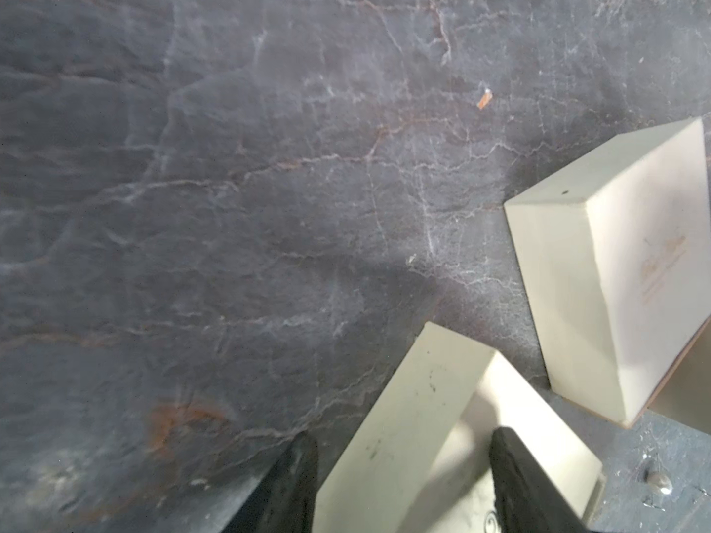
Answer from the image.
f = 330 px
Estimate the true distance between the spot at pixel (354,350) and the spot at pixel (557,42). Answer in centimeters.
15.1 cm
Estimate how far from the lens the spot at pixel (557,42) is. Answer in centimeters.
13.5 cm
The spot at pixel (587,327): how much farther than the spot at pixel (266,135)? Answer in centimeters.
2.3 cm
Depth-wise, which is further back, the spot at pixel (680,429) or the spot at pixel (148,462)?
the spot at pixel (680,429)
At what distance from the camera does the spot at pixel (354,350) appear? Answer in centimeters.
11.1 cm
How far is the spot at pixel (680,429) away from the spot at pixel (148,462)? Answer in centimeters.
32.9 cm
